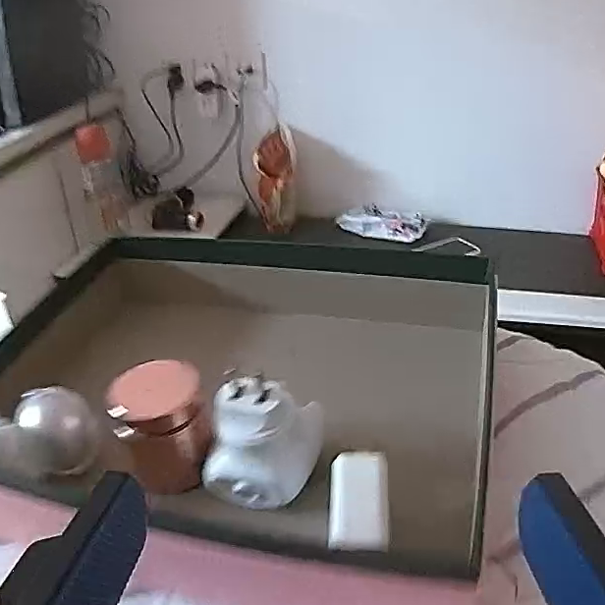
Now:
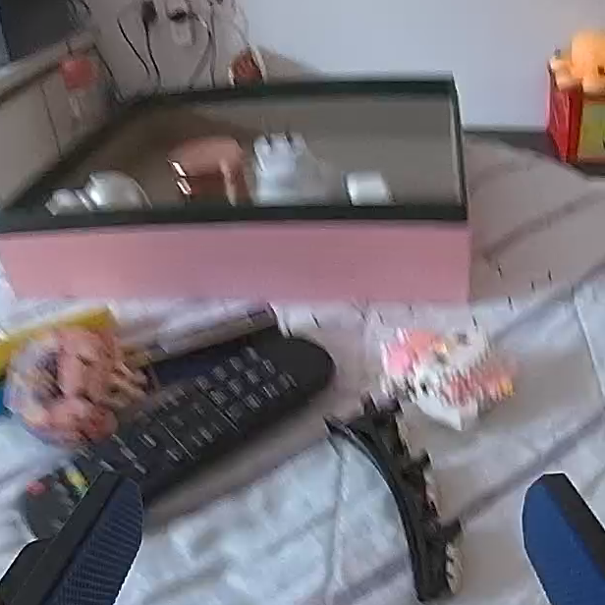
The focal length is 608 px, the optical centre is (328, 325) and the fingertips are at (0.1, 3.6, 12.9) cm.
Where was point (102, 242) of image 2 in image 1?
[27, 505]
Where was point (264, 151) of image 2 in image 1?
[230, 406]
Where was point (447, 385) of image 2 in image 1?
out of view
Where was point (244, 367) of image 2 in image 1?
out of view
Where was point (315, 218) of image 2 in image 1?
[281, 553]
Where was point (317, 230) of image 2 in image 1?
[283, 565]
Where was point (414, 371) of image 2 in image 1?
out of view
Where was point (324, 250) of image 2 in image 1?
[291, 581]
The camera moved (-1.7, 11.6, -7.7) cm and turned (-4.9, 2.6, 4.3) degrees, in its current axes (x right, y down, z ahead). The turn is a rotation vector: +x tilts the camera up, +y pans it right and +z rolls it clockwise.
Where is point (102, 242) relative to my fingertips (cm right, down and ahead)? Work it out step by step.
Match in image 1: (27, 505)
Lens distortion: too large to triangulate
Depth ≈ 31.4 cm
Right of the camera ≈ -12.4 cm
Down from the camera ≈ -4.6 cm
From the fingertips = (right, down, depth) - fingertips = (-12.4, -4.6, 31.4) - (0.1, 3.6, 12.9) = (-12.5, -8.2, 18.5) cm
Is that point where the fingertips would close? no
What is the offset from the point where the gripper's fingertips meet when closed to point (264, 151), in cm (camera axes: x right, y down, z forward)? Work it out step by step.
Match in image 1: (230, 406)
Lens distortion: small
With the camera's turn undone = (230, 406) rotated by (4.9, -2.6, -4.3) degrees = (207, 362)
Disparity in y = 362 - 151 = 211 px
Pixels from centre = 362 - 325 = 37 px
Depth = (focal length × move down - pixels from centre × move ahead) / disparity = (608 × 11.6 - 37 × (-7.7)) / 211 = (7052.8 - (-284.9)) / 211 = 7337.7 / 211 = 34.8 cm
Right of the camera ≈ -3.8 cm
Down from the camera ≈ -10.3 cm
From the fingertips = (right, down, depth) - fingertips = (-3.8, -10.3, 34.8) - (0.1, 3.6, 12.9) = (-3.9, -13.9, 21.9) cm
Is that point where the fingertips would close? no
